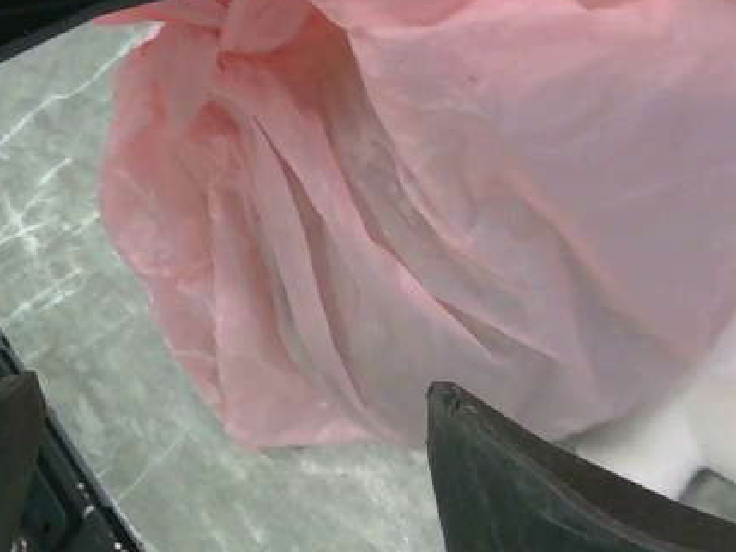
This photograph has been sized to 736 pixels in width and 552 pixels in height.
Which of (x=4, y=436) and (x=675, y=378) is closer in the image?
(x=4, y=436)

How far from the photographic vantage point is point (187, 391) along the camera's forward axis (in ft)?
1.14

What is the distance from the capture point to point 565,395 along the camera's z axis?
212 millimetres

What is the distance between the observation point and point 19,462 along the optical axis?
0.426 ft

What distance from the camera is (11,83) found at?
0.44m

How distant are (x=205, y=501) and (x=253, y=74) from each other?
8.68 inches

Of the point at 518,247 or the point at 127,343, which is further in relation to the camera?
the point at 127,343

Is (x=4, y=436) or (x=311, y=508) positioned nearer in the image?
(x=4, y=436)

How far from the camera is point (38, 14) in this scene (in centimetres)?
12.7

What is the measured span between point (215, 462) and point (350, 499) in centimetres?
6.9

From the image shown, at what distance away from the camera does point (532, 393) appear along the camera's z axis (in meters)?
0.21

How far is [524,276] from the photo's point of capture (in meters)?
0.19

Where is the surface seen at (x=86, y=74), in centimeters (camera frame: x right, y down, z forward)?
(-16.1, -11.5, 41.0)

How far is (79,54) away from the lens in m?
0.41

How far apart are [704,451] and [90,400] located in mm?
280

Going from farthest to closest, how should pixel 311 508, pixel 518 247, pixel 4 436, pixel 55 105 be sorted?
pixel 55 105, pixel 311 508, pixel 518 247, pixel 4 436

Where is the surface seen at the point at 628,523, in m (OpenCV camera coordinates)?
(0.027, 0.026, 0.081)

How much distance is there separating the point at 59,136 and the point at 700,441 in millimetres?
352

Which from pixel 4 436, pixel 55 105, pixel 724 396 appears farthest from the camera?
pixel 55 105

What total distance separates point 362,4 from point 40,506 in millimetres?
318

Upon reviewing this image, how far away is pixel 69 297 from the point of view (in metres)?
0.39

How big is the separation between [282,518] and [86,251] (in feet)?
0.59

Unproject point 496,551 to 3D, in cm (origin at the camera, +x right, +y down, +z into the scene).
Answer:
(1.8, 3.9, 10.9)
